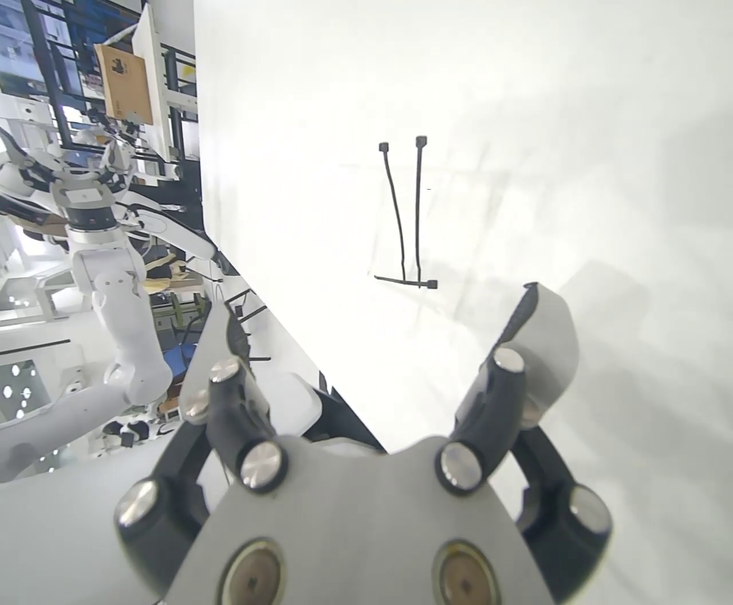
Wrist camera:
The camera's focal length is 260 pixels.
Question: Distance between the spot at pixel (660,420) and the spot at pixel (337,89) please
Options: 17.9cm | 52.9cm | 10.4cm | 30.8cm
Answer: 30.8cm

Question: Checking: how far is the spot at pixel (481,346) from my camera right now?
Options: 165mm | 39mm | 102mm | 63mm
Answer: 165mm

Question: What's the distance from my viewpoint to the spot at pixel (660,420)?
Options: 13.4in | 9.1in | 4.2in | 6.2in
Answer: 4.2in

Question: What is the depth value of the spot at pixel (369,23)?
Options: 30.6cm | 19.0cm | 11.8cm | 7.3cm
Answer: 19.0cm

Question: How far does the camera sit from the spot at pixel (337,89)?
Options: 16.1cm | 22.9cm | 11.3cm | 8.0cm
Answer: 22.9cm

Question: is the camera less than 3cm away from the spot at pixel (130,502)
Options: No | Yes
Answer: No

